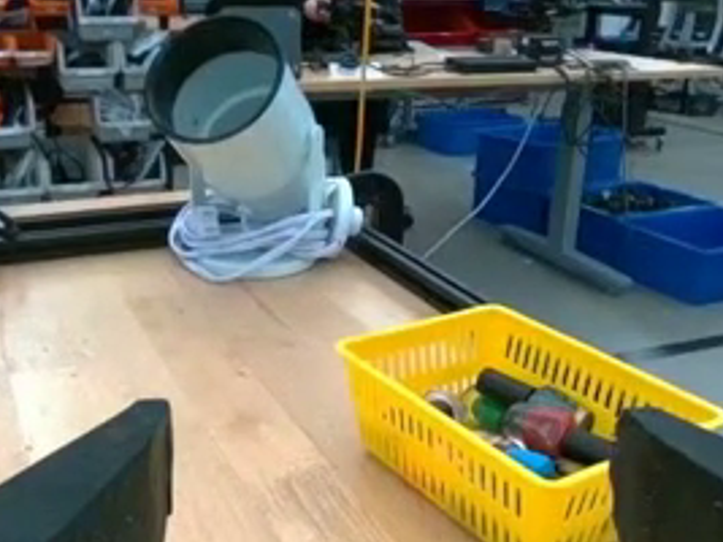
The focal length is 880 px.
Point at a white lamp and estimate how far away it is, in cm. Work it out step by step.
Location: (269, 218)
Edge pixels: (172, 39), (288, 272)
Span in pixels = √((288 - 172)² + (272 - 39)²) = 260 px
Physical span ≈ 19.8 cm
Distance from the camera = focal length × physical span / span in pixels = 880 × 19.8 / 260 = 67.0 cm
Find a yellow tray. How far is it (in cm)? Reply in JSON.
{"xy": [540, 516], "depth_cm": 34.1}
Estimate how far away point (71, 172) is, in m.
2.310
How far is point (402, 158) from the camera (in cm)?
397.0
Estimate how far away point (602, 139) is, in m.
3.193
